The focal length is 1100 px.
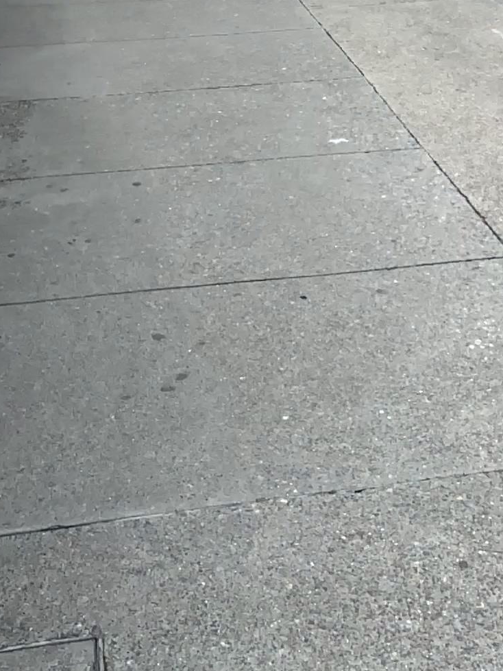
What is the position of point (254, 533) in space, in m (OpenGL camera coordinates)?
(0.01, -0.43, -2.41)

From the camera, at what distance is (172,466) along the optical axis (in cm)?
264

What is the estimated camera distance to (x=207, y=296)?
11.2ft

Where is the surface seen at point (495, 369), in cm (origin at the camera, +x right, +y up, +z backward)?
(67, -9, -297)

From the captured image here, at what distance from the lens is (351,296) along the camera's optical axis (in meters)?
3.39

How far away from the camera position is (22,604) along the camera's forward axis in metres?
2.23

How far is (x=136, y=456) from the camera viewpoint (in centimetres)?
268

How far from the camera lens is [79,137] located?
484 cm

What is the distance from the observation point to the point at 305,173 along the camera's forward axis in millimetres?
4350

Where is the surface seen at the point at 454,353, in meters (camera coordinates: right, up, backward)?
(0.57, -0.05, -3.05)

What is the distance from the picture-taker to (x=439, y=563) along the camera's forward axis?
2287mm

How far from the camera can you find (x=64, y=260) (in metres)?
3.71
